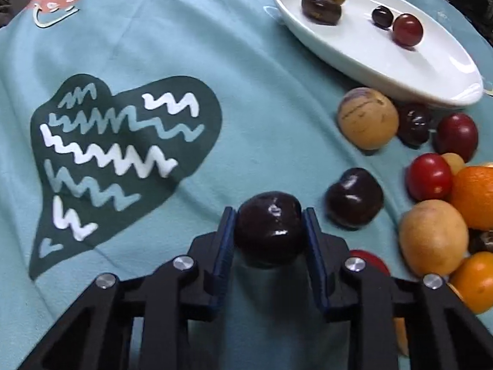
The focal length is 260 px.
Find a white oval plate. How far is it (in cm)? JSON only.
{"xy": [430, 68], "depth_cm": 25.1}
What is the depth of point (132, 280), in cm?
7.1
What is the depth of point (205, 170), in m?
0.141
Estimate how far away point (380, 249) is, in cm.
12.9
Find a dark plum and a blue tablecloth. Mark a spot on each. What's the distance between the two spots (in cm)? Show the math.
Dark plum: at (269, 234), depth ≈ 10.5 cm
Blue tablecloth: at (260, 56), depth ≈ 20.6 cm
Offset in the image plane ≈ 11.0 cm
Depth offset = 20.6 - 10.5 = 10.1 cm
Straight-line distance = √(offset in the image plane² + depth offset²) = √(11.0² + 10.1²) = 14.9 cm
